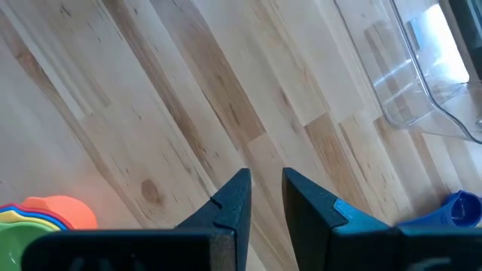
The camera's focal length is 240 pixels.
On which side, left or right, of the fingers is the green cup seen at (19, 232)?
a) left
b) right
a
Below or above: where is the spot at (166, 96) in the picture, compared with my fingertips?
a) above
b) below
a
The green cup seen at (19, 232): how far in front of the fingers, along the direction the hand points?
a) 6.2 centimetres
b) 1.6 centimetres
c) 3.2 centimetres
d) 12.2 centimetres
a
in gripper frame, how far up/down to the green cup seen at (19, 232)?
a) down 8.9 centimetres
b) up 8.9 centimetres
a
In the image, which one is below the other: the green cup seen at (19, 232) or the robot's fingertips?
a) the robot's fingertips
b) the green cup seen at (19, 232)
b
